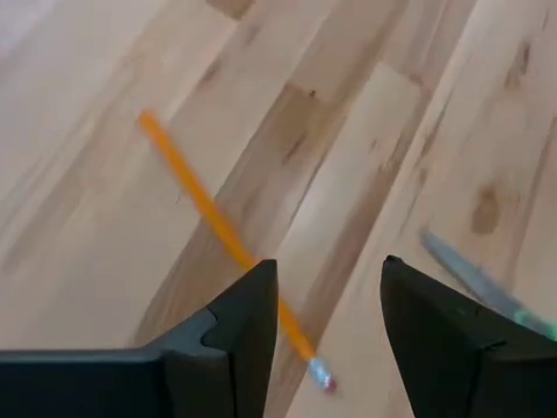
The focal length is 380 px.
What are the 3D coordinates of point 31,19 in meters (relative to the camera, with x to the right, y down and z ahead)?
(-0.133, -0.103, 0.210)

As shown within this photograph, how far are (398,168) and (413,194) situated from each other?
0.059ft

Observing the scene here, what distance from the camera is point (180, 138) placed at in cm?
20.9

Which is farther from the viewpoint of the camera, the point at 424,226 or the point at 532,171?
the point at 532,171

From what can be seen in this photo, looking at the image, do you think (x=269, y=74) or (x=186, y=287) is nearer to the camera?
(x=186, y=287)

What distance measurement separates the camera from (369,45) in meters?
0.243

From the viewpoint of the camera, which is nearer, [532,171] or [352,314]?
[352,314]

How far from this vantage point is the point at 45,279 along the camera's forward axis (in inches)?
7.22

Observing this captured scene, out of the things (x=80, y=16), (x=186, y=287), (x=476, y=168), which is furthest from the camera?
(x=476, y=168)

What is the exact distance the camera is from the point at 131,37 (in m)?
0.218

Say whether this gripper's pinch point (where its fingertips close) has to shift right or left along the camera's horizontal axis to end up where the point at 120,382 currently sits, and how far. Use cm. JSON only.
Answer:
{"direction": "left", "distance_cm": 3.2}

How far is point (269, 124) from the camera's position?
0.720 ft

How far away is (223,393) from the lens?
2.14 inches

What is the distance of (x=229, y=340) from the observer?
6.1 cm

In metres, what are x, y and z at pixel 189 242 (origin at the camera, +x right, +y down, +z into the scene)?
(-0.046, 0.017, 0.198)

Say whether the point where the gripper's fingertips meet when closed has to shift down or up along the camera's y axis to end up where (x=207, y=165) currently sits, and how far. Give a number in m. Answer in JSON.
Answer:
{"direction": "up", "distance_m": 0.044}

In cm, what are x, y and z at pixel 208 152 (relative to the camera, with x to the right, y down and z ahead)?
(-3.8, -3.1, 21.0)

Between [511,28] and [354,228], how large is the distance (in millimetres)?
202

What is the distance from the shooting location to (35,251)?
7.29 inches

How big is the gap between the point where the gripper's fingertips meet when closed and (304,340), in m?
0.100

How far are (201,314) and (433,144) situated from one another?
0.208 meters

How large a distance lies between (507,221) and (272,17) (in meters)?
0.197

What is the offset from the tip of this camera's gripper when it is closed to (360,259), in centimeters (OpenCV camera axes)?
(3.0, 0.8, 10.2)

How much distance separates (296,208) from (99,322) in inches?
4.46

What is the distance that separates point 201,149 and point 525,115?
0.222 m

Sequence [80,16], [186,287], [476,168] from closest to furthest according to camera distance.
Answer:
[186,287] < [80,16] < [476,168]

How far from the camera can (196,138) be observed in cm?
21.0
